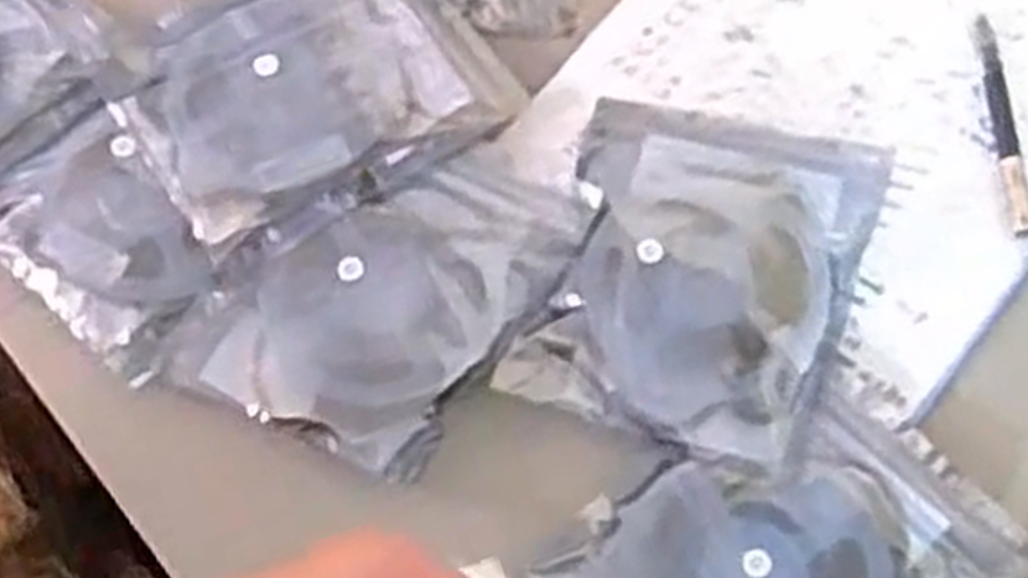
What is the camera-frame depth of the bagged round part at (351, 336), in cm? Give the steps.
Edge pixels: (484, 150), (265, 425)
Actual span across the line of sight ≈ 14.2 cm
Span in pixels = √((484 − 265)² + (425 − 150)²) = 352 px
Focal length ≈ 1380 px
Depth = focal length × actual span / span in pixels = 1380 × 14.2 / 352 = 55.7 cm
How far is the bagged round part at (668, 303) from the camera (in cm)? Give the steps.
Edge pixels: (759, 125), (653, 440)
Actual span across the line of sight ≈ 13.6 cm
Span in pixels = √((759 − 653)² + (440 − 125)²) = 332 px
Depth = focal length × actual span / span in pixels = 1380 × 13.6 / 332 = 56.5 cm
